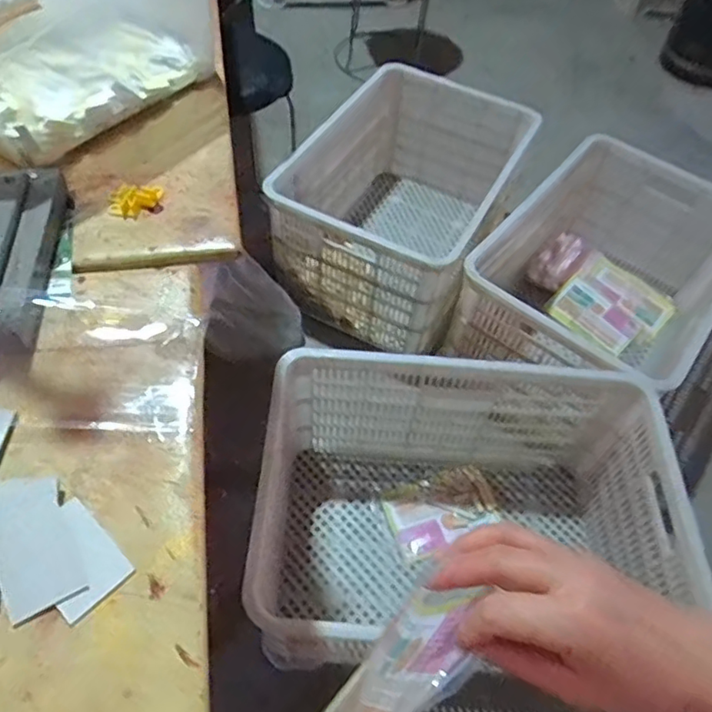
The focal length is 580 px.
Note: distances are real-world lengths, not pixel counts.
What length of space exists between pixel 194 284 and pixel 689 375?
1.448m

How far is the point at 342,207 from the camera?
1620 millimetres

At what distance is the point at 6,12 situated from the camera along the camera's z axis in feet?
1.376

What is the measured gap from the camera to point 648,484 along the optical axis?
92.4cm

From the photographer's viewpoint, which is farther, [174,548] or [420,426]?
[420,426]

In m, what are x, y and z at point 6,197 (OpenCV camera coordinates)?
(-0.267, -0.122, 0.446)

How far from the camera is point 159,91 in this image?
0.583 m

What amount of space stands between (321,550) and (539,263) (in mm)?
932

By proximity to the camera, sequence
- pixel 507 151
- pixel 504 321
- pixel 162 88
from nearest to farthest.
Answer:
1. pixel 162 88
2. pixel 504 321
3. pixel 507 151

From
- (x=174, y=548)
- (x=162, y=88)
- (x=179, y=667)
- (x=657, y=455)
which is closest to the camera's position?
(x=179, y=667)

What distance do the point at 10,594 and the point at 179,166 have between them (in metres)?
0.373

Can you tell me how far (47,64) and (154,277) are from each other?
0.272 metres

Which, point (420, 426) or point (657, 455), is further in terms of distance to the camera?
point (420, 426)

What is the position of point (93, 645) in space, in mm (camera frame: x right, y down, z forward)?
(-137, 152, 305)

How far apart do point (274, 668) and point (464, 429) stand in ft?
1.727

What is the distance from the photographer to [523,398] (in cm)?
104.1

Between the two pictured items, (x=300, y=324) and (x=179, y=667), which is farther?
(x=300, y=324)

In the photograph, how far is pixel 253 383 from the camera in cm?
119.0

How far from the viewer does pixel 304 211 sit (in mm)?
1161

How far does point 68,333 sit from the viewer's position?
42.0 cm

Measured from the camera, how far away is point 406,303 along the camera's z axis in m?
1.237

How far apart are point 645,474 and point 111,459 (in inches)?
32.76

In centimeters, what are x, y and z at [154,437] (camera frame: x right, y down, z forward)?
(-12.9, 5.2, 37.4)
